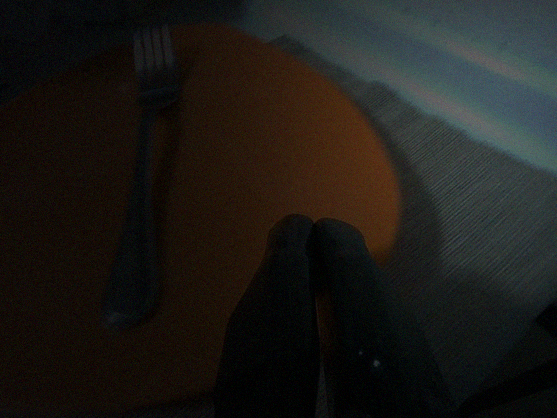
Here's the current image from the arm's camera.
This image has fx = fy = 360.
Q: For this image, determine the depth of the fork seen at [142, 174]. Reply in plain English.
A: 18 centimetres or so.
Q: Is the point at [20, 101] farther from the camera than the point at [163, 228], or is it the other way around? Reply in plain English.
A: The point at [20, 101] is deeper.
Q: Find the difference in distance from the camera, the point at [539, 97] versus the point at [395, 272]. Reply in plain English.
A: It's 2 centimetres deeper.
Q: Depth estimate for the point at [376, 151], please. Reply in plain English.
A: 18 centimetres from the camera.
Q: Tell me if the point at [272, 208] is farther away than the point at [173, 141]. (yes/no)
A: no
